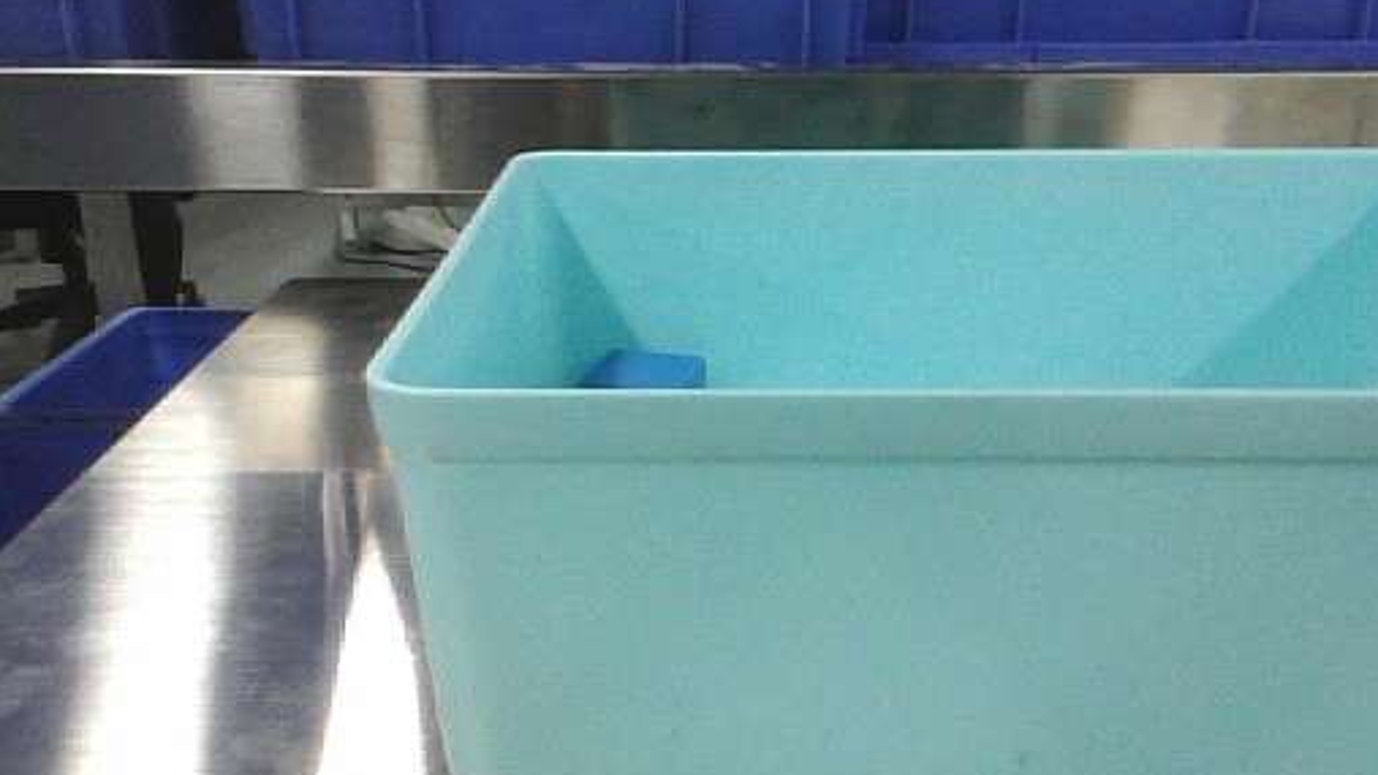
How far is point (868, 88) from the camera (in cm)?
63.8
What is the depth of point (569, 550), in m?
0.27
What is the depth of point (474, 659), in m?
0.28
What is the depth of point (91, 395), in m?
1.32
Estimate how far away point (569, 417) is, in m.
0.25
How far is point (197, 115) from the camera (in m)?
0.65
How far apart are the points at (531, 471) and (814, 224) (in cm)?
24.3
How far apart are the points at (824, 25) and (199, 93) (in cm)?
31.9
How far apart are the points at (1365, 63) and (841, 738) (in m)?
0.71
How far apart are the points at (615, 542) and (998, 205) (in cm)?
25.8
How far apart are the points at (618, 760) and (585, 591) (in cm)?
4.2
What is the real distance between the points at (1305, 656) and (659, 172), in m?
0.28
